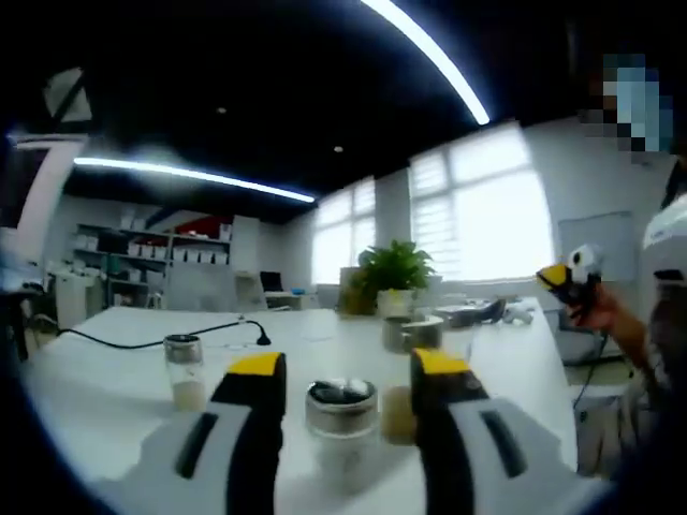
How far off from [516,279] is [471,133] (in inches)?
73.68

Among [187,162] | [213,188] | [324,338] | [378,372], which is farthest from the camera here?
[213,188]

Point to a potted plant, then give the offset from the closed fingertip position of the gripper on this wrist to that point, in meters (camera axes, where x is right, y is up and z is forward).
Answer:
(395, 276), offset (0.225, -0.049, 0.915)

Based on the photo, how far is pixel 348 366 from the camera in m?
0.386

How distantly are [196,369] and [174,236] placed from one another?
5122 millimetres

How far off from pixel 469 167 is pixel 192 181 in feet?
16.300

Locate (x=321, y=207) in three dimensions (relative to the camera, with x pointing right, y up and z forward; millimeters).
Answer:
(-569, 1006, 4662)

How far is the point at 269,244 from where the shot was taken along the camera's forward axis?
5407 millimetres

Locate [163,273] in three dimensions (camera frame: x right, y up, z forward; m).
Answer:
(-3.925, -0.382, 3.558)

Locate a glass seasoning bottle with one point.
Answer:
(342, 406)

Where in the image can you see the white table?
(129, 402)

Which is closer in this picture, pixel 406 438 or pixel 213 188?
pixel 406 438

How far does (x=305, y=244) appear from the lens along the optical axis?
4.954 metres

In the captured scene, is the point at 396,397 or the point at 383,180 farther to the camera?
the point at 383,180

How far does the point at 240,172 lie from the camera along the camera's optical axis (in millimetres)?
3642

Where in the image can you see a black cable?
(135, 346)

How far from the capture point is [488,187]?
2.104 meters

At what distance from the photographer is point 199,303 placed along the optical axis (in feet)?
3.824

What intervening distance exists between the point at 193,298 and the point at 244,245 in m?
4.104

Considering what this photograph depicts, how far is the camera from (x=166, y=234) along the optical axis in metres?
3.667

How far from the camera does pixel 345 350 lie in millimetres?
494
